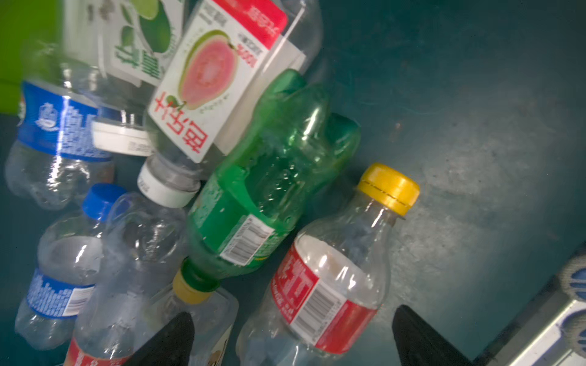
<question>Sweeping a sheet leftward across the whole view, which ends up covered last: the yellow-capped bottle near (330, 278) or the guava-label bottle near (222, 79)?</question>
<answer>The guava-label bottle</answer>
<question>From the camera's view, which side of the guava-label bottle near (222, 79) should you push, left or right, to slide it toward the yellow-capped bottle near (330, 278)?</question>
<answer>Left</answer>
